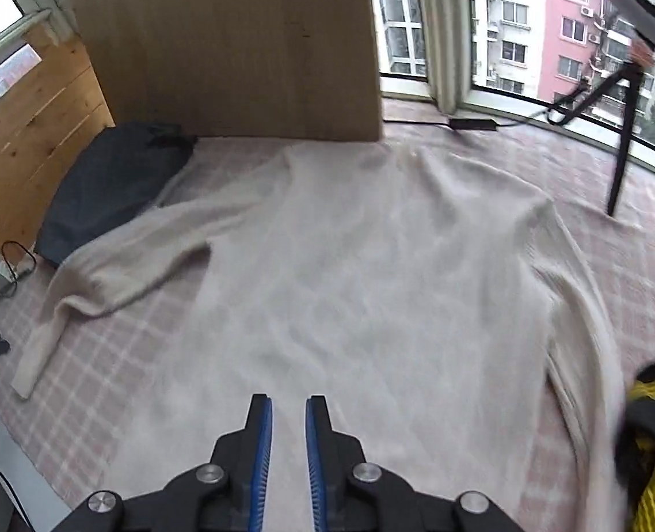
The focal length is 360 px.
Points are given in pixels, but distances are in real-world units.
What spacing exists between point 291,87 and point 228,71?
4.12 inches

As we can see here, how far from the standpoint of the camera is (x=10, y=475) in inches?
10.13

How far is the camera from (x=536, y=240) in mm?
337

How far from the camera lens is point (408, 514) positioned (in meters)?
0.06

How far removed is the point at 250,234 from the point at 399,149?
22.3 cm

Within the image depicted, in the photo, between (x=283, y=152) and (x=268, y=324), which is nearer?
(x=268, y=324)

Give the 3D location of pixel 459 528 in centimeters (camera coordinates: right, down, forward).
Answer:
(3.0, 5.4, 5.7)

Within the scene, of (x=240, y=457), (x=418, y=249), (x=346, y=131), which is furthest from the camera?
(x=346, y=131)

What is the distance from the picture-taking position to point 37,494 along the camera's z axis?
0.24 metres

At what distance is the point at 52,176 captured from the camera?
0.54m

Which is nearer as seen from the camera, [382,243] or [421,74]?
[382,243]

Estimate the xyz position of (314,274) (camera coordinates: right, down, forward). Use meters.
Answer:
(-0.013, 0.009, 0.354)

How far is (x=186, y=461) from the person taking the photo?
0.26m

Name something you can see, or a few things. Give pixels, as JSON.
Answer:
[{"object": "tripod", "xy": [623, 136]}, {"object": "window", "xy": [534, 15]}]

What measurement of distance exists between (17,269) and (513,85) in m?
0.91

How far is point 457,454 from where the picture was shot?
0.24 metres

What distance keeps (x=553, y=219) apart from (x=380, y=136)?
0.777 feet

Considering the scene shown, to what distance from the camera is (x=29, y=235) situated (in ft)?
1.70
